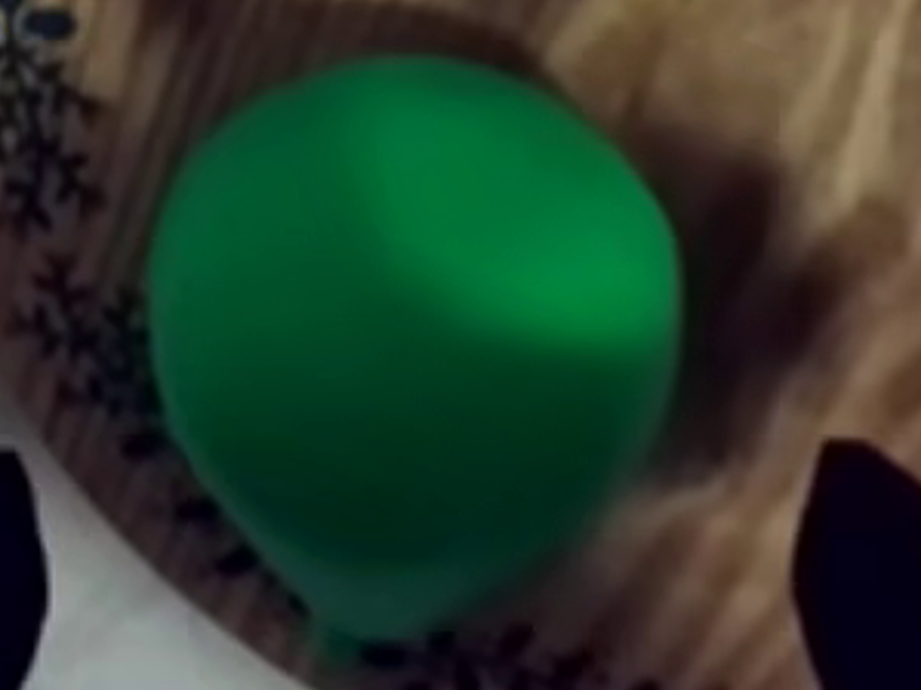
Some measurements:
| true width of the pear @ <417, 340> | 6.3 cm |
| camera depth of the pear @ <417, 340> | 12.8 cm |
